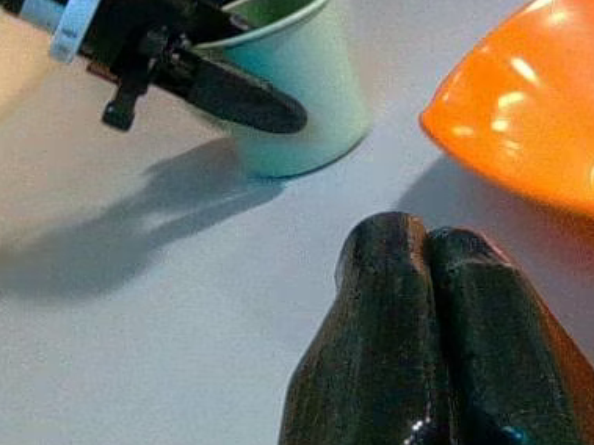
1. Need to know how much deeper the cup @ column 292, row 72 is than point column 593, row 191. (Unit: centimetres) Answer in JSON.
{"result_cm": 5.9}
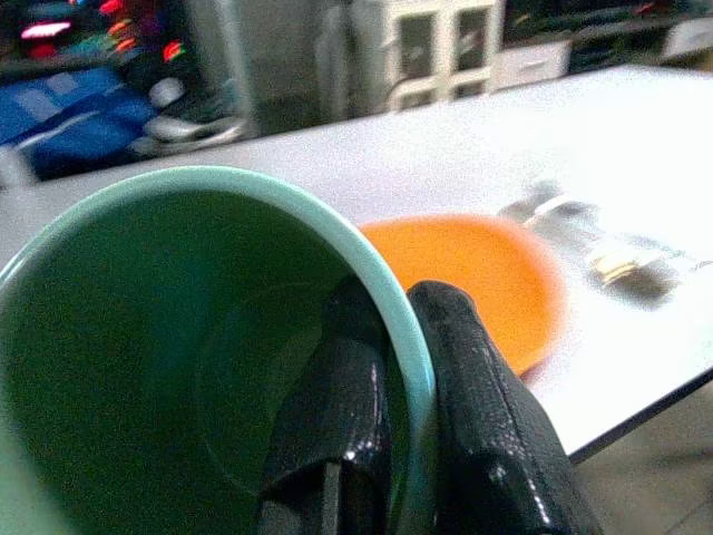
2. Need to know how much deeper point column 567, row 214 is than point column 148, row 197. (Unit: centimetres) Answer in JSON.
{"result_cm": 36.5}
